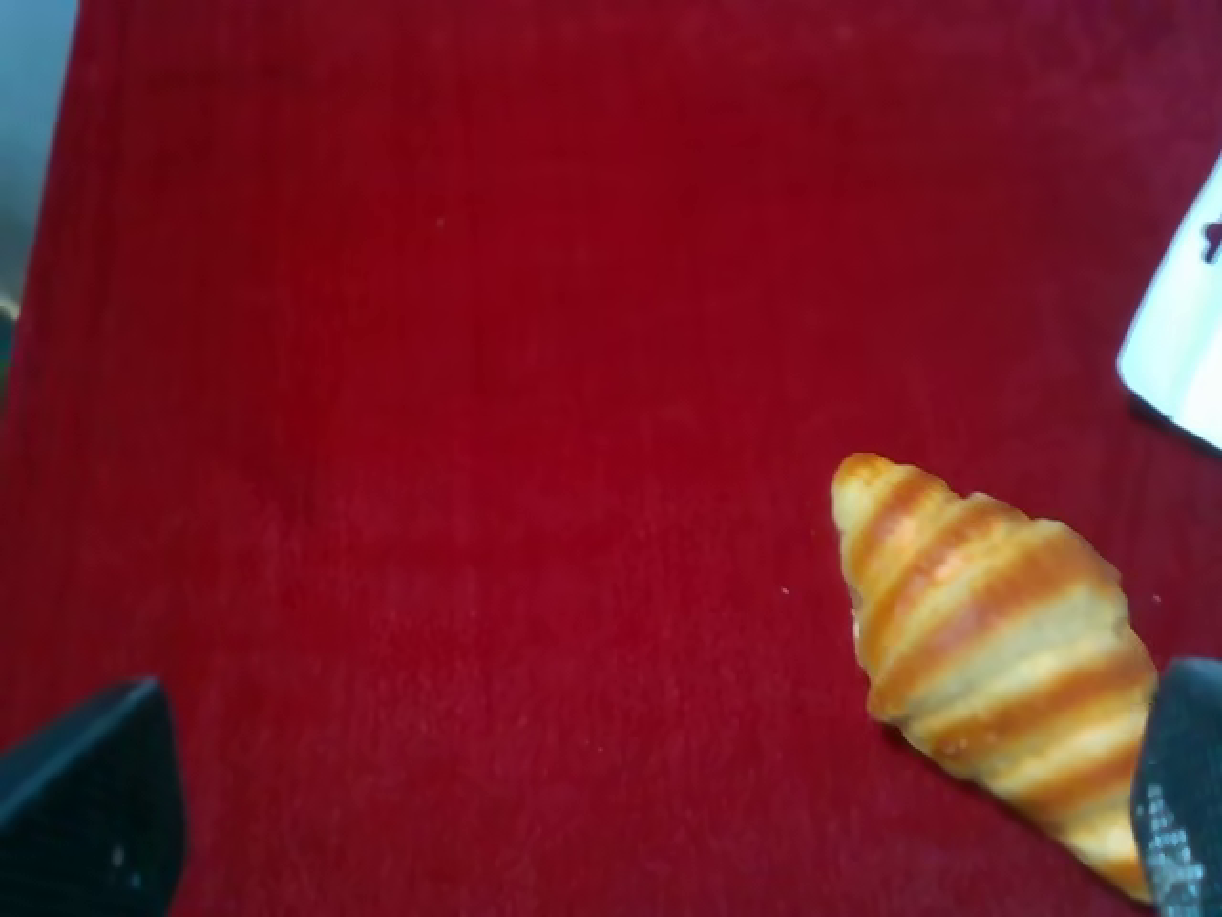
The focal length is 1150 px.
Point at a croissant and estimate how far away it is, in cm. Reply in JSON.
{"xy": [993, 650], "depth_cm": 32.4}
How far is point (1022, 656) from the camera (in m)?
0.323
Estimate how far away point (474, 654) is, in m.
0.377
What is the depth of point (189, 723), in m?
0.371
